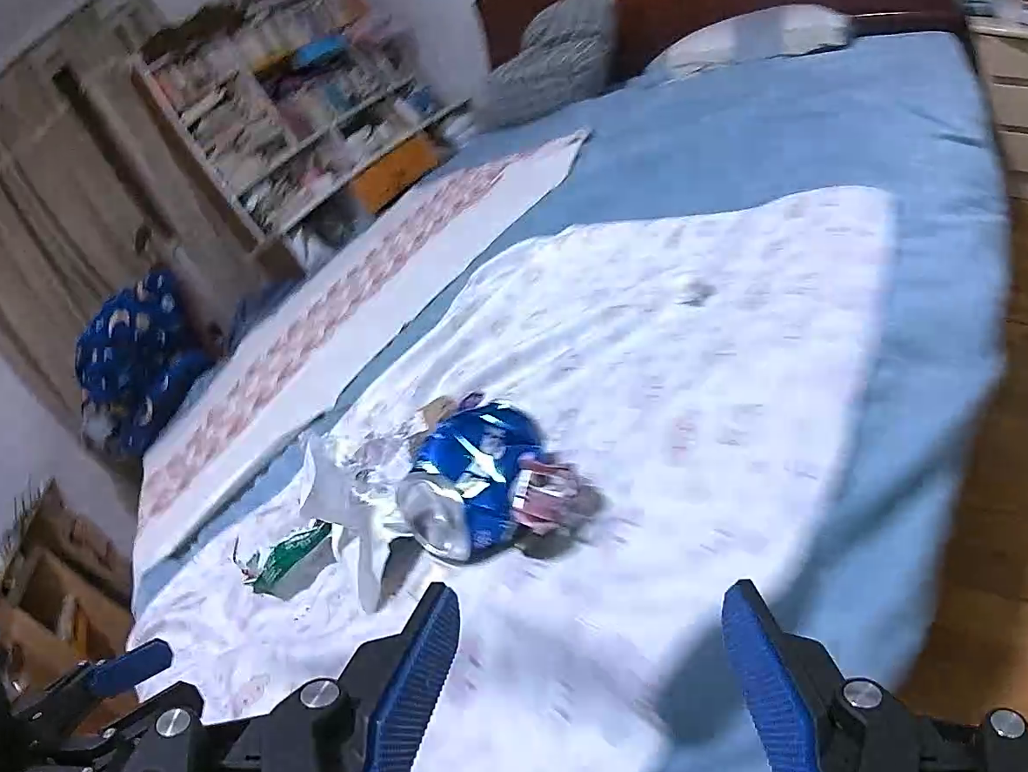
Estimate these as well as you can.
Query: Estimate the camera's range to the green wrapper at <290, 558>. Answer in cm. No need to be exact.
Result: About 38 centimeters.
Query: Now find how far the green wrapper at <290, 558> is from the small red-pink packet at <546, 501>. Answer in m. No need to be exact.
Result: Straight line: 0.25 meters.
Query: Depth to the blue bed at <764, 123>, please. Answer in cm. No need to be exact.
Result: Depth: 67 centimeters.
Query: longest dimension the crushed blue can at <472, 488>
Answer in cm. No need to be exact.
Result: Maybe 11 centimeters.
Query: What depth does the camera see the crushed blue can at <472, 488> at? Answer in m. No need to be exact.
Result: Looks like 0.31 meters.
